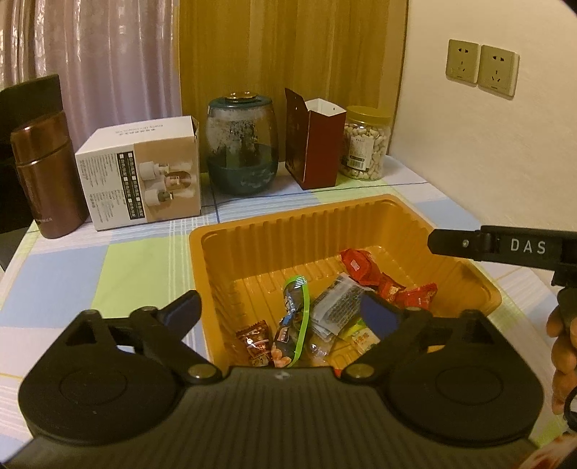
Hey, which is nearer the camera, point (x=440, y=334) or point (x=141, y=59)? Point (x=440, y=334).
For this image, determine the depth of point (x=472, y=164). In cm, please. 42.5 cm.
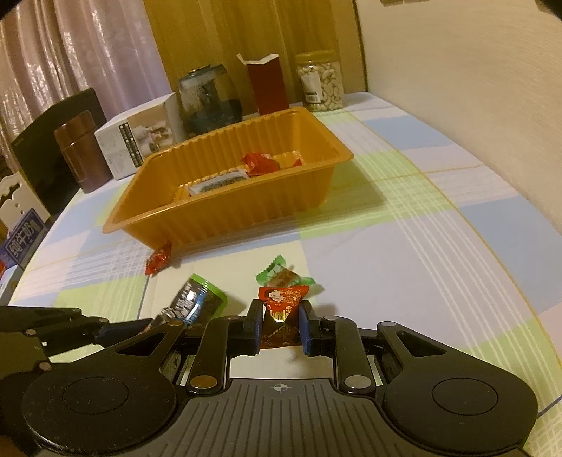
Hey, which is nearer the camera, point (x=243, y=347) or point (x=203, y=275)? Point (x=243, y=347).
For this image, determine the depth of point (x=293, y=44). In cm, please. 51.4 cm.
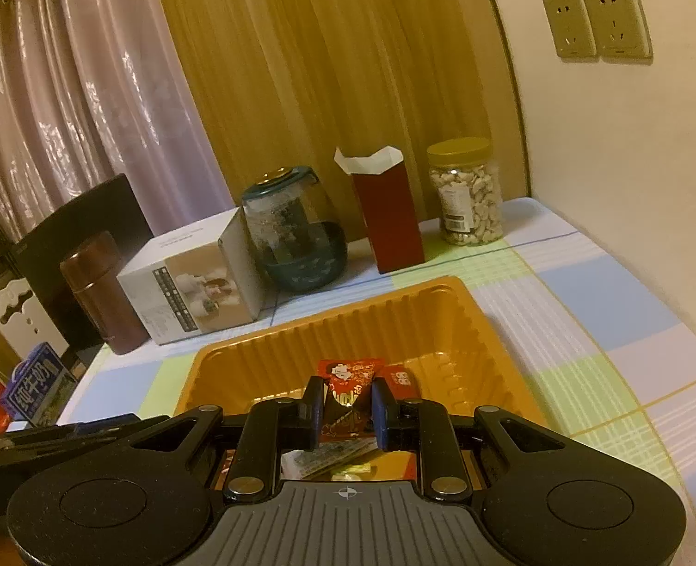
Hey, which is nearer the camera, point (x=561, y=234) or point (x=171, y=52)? Point (x=561, y=234).
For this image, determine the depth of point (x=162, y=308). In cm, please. 45.5 cm.
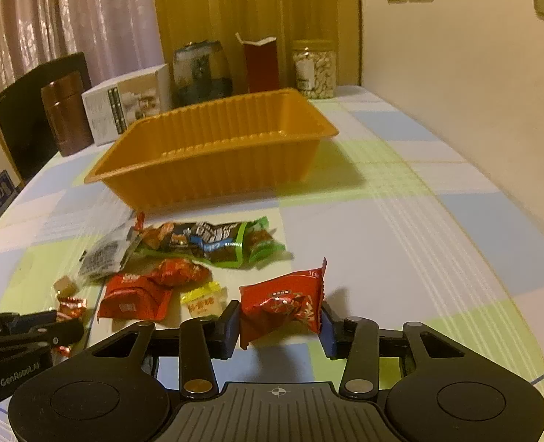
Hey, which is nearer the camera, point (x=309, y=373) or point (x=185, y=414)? Point (x=185, y=414).
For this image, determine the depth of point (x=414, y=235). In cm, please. 22.8 cm.
